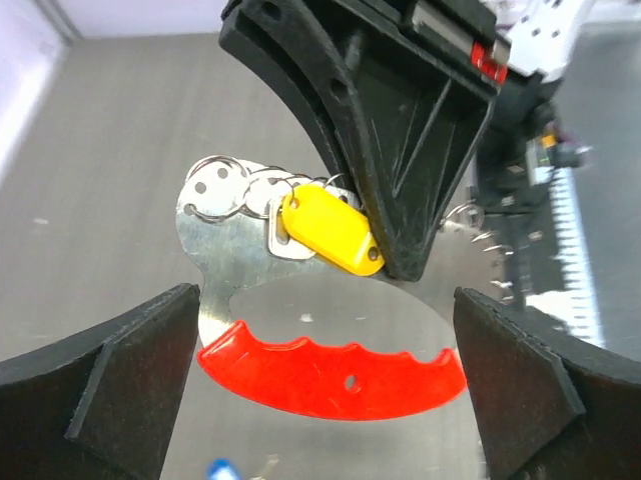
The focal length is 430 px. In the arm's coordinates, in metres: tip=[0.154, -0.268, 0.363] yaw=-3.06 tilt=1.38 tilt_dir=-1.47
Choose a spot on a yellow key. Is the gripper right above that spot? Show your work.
Yellow key: pixel (323, 222)
Where the gripper would land: (381, 420)
Error right in the picture ~ -0.001 m
Error up in the picture ~ 0.027 m
Picture right, in the arm's axes = (cos(yaw), sin(yaw)) = (cos(-3.06), sin(-3.06)) = (-0.997, -0.082)
Picture up, in the arm's axes = (-sin(yaw), cos(yaw)) = (0.082, -0.997)
Move = error right * picture right + error up * picture up = -0.001 * (-0.997, -0.082) + 0.027 * (0.082, -0.997) = (0.003, -0.027) m
Goal = tip + move = (0.154, -0.268) + (0.003, -0.027) = (0.157, -0.295) m
Distance to move = sqrt(0.003**2 + (-0.027)**2) = 0.027 m
Lined up (within 0.02 m)? 0.027 >= 0.02, so no
